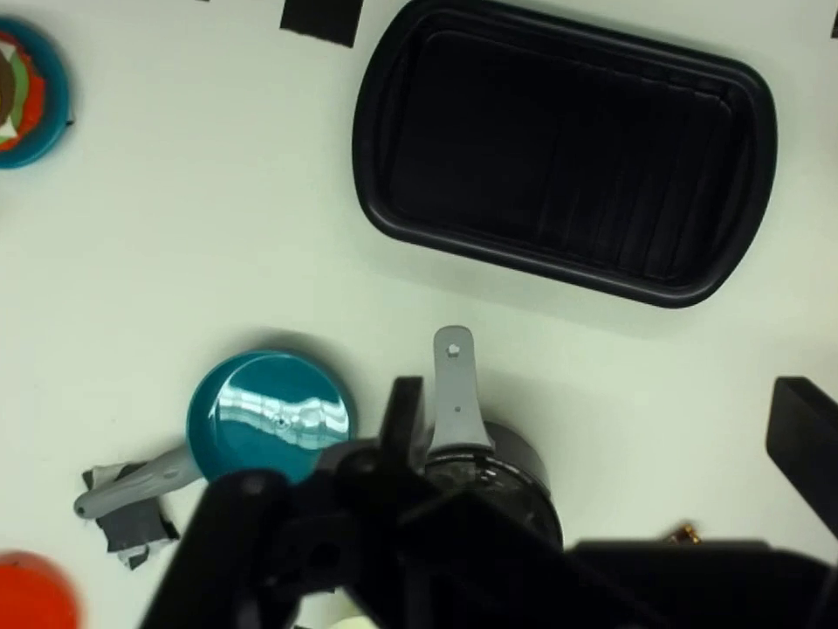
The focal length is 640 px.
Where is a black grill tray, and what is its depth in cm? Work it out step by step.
Pixel: (562, 158)
Edge pixels: (358, 97), (768, 201)
Apparent span = √((768 - 358)² + (201 - 97)²) = 423 px
Real span ≈ 25.9 cm
Depth = focal length × real span / apparent span = 640 × 25.9 / 423 = 39.2 cm
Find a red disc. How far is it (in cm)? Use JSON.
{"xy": [13, 595], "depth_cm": 47.8}
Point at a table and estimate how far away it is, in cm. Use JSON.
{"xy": [170, 287], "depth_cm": 44.5}
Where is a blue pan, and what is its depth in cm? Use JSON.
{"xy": [271, 416], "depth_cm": 45.1}
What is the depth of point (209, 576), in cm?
8.8
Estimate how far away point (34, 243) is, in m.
0.446
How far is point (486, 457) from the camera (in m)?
0.361
